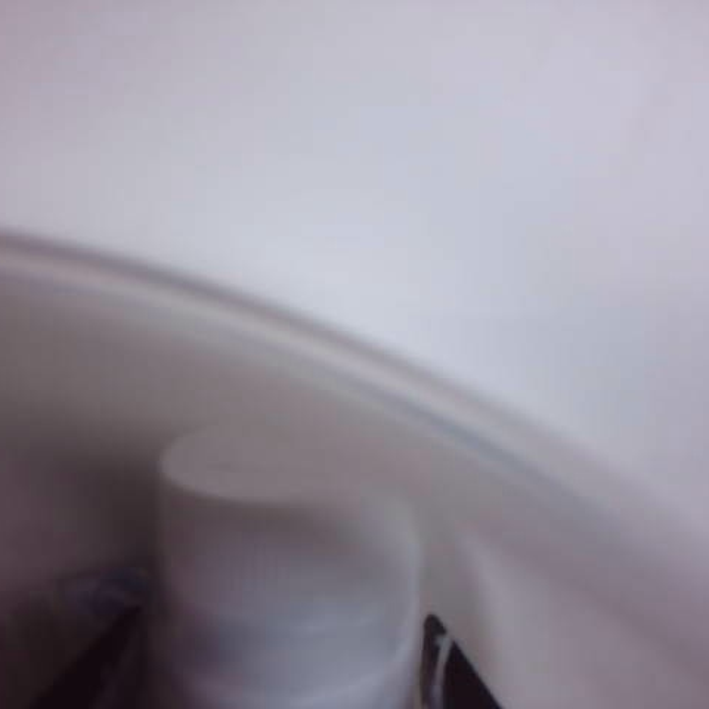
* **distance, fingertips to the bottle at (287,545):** 1.1 centimeters
